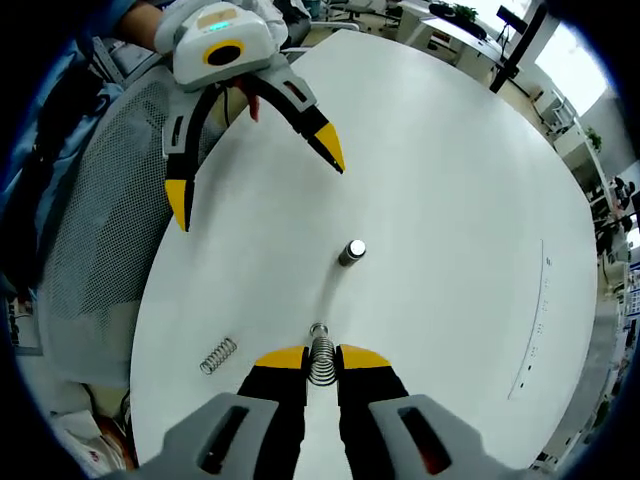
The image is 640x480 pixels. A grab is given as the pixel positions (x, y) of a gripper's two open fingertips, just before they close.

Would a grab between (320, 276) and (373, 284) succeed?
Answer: No

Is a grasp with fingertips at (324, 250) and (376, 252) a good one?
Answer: Yes

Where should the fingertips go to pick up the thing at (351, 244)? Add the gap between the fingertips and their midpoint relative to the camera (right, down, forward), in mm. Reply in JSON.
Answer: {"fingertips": [[335, 241], [365, 269]], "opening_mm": 37, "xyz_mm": [24, 7, 187]}

